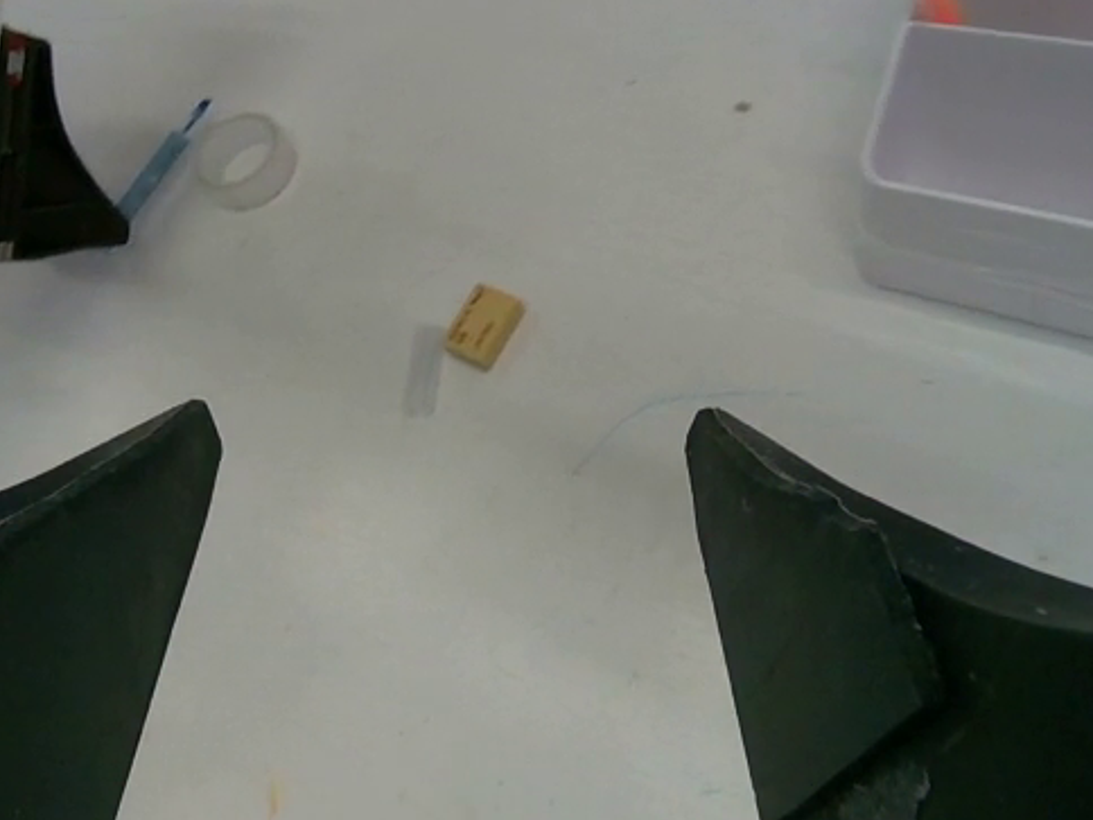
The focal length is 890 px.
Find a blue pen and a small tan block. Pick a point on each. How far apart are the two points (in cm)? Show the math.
Blue pen: at (175, 145), depth ≈ 50.4 cm
Small tan block: at (491, 315), depth ≈ 37.7 cm
Offset in the image plane ≈ 20.6 cm
Depth offset = 50.4 − 37.7 = 12.7 cm
Total distance = √(offset in the image plane² + depth offset²) = √(20.6² + 12.7²) = 24.2 cm
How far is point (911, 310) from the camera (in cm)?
33.4
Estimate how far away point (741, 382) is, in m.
0.34
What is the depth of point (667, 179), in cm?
39.3
